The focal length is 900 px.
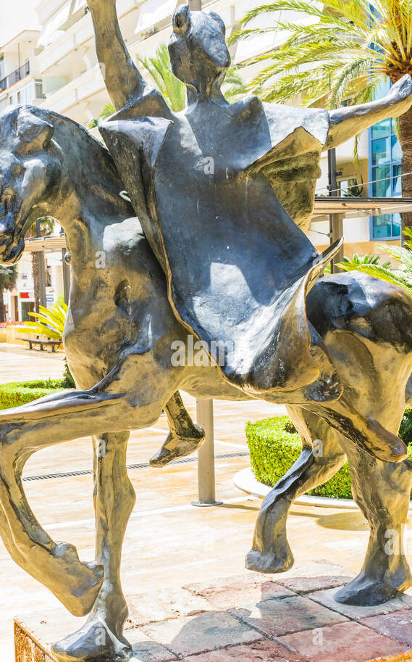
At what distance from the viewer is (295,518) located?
7.34 meters

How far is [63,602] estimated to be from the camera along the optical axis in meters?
2.79

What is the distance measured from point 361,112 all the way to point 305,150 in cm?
27

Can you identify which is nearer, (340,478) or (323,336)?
(323,336)

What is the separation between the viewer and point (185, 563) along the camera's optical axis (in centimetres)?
609

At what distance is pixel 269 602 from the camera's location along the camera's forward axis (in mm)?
3559

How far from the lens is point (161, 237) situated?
287 cm

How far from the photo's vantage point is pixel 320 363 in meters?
2.83

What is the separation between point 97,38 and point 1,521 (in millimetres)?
1592

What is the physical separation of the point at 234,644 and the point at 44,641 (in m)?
0.69

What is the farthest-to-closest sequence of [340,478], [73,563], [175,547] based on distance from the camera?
1. [340,478]
2. [175,547]
3. [73,563]

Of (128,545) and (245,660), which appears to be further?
(128,545)

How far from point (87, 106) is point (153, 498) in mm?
34259

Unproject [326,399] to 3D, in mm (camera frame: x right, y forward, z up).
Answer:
(403, 2976, -227)

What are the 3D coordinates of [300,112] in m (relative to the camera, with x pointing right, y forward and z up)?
(0.31, 3.02, 0.72)

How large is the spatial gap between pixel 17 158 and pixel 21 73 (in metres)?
54.6

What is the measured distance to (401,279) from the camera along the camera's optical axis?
888 centimetres

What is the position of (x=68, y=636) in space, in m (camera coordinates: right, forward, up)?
(-0.48, 3.06, -1.06)

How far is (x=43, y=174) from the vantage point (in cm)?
283

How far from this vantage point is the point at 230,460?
1005 centimetres

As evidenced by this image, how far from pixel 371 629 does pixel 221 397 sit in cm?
101

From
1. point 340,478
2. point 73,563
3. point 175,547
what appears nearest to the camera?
point 73,563

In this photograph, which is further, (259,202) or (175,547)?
(175,547)
